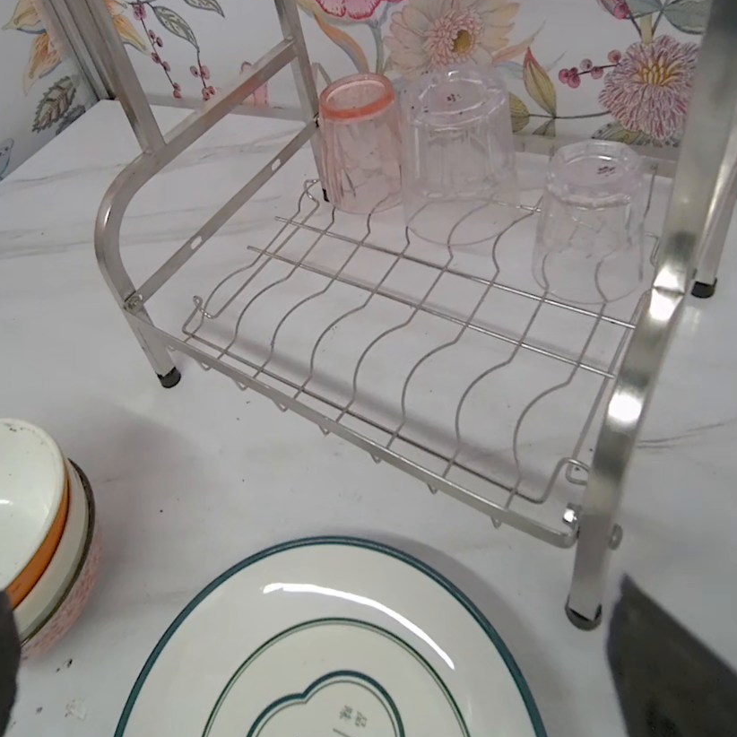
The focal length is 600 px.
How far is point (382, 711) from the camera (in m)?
0.28
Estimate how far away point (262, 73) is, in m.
0.47
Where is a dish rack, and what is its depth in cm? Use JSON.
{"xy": [385, 303], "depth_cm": 47.1}
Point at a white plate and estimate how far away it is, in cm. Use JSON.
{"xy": [332, 710], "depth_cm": 28.9}
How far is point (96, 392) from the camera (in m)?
0.48
